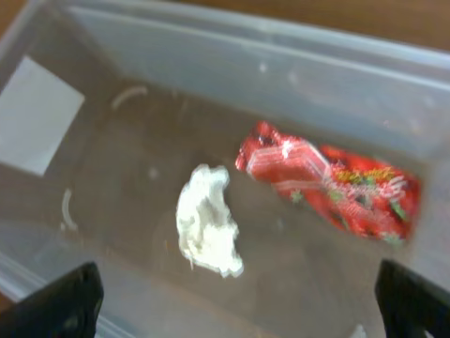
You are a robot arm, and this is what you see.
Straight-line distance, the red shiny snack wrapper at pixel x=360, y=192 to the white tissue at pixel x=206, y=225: 11 cm.
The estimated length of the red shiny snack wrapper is 14 cm.
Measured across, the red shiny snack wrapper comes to 5 cm.
